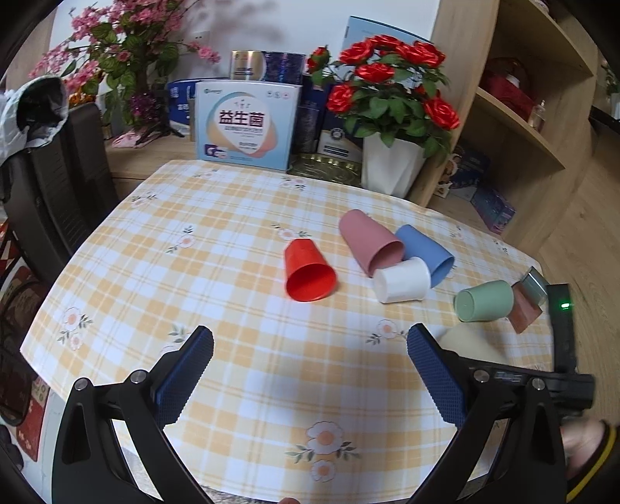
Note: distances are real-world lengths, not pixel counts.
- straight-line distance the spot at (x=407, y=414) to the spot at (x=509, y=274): 499 mm
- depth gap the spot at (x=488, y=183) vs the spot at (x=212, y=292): 386 mm
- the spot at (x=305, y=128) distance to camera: 650 mm
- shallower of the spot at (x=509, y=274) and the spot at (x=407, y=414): the spot at (x=407, y=414)
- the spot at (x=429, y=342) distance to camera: 90 mm
